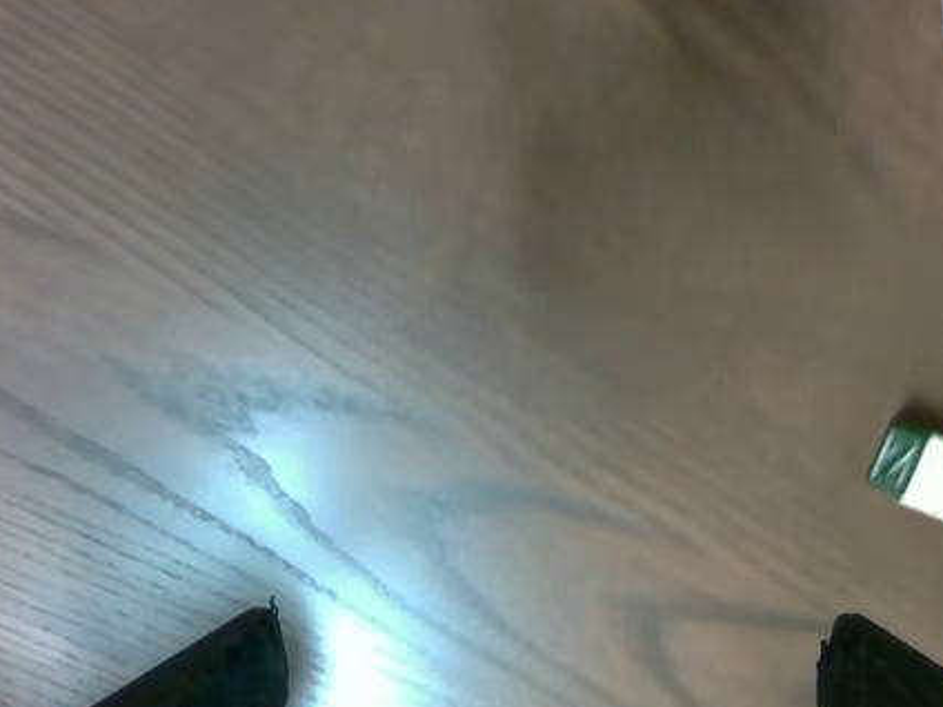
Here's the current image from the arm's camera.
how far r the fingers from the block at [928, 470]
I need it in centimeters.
About 26.1 cm
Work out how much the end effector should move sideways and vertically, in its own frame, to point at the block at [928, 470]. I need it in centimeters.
Right by 15.8 cm, down by 9.0 cm
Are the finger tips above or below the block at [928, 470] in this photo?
Below
